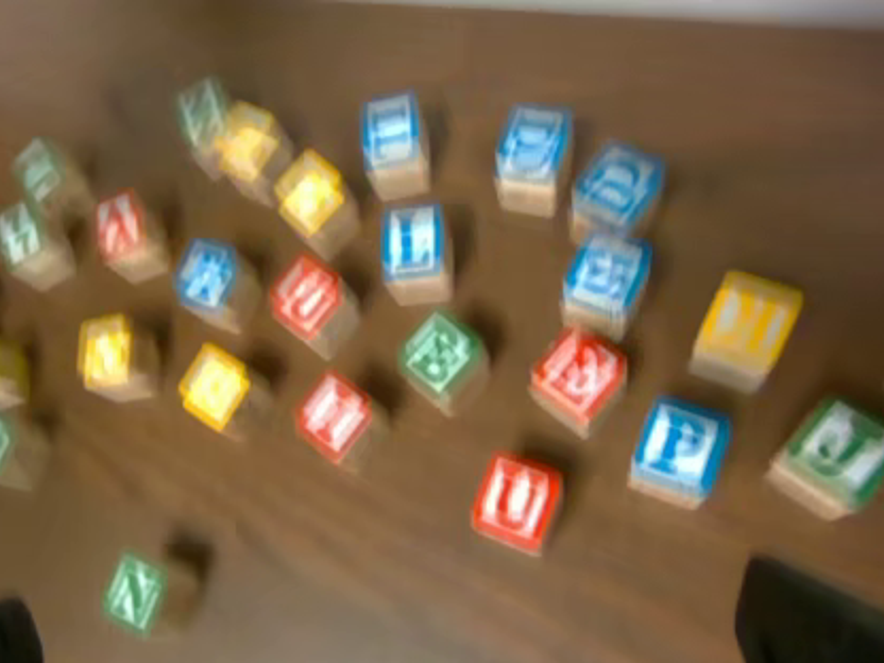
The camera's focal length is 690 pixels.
(1) Were the block at (757, 307) exchanged with an item placed at the very middle of the picture, in which direction, left or right, would the block at (757, 307) be carried?
Solution: left
(2) Which of the red-edged cube at (521, 489) or the block at (757, 307) would a wiper moving downward from the image's top border reach sooner?
Solution: the block
(3) After turning the printed photo 180 degrees, which side of the block at (757, 307) is the red-edged cube at (521, 489) on, left or right?
Solution: right
